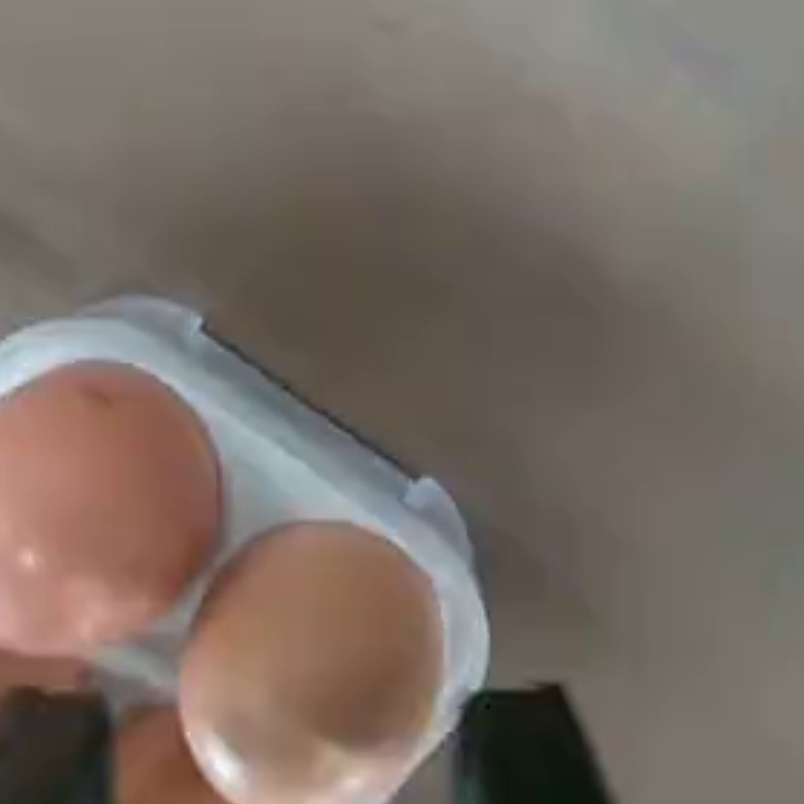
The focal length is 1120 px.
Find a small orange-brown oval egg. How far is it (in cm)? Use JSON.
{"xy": [309, 672], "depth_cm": 17.1}
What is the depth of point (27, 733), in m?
0.124
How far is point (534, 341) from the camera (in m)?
0.210
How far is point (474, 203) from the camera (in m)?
0.204
